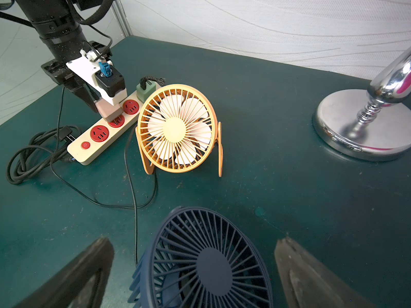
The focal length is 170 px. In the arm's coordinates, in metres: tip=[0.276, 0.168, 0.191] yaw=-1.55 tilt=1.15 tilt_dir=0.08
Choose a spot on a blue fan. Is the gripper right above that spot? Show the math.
Blue fan: pixel (205, 266)
Spot straight below the gripper: (202, 270)
Offset right in the picture ≈ 0.002 m
Offset up in the picture ≈ 0.004 m
Picture right, in the arm's axes = (cos(yaw), sin(yaw)) = (cos(-1.55), sin(-1.55)) = (0.021, -1.000)
Picture up, in the arm's axes = (-sin(yaw), cos(yaw)) = (1.000, 0.021)
Move = offset right × picture right + offset up × picture up = 0.002 × (0.021, -1.000) + 0.004 × (1.000, 0.021) = (0.004, -0.002) m
Goal = tip + move = (0.276, 0.168) + (0.004, -0.002) = (0.280, 0.166) m
Distance to move = √(0.004² + (-0.002)²) = 0.004 m
Lined up (within 0.02 m)? 0.004 < 0.02, so yes
